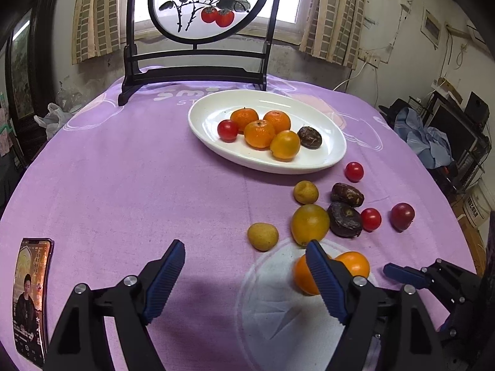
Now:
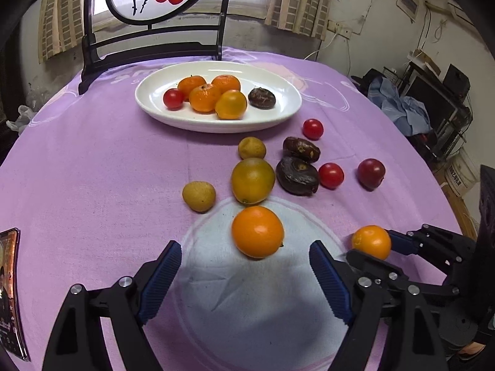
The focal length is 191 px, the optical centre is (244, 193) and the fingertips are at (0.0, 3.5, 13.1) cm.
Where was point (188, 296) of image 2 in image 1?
[249, 326]
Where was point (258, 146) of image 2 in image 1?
[313, 191]
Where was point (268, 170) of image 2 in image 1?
[325, 217]
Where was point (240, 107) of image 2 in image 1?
[295, 148]
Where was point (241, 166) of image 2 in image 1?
[301, 211]
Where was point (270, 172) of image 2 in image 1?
[326, 219]
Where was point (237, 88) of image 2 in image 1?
[289, 127]
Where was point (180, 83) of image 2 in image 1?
[233, 114]
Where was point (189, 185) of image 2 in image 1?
[255, 226]
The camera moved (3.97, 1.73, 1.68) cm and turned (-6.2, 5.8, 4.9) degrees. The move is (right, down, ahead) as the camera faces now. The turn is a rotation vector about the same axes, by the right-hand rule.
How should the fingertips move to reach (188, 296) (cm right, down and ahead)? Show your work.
Same point in image 1: (249, 326)
Lens distortion: too large to triangulate
Estimated depth ~ 11.8 cm
Right of the camera ~ -4.1 cm
Down from the camera ~ 7.3 cm
Offset = (right, down, depth) - fingertips = (-4.1, 7.3, 11.8) - (0.0, 3.5, 13.1) = (-4.1, 3.8, -1.3) cm
Between the fingers? no
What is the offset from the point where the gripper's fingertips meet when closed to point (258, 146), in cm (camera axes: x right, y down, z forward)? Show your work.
Same point in image 1: (313, 191)
Lens distortion: too large to triangulate
Estimated depth ~ 18.8 cm
Right of the camera ~ 1.4 cm
Down from the camera ~ -4.8 cm
Offset = (right, down, depth) - fingertips = (1.4, -4.8, 18.8) - (0.0, 3.5, 13.1) = (1.4, -8.3, 5.7) cm
Between the fingers? no
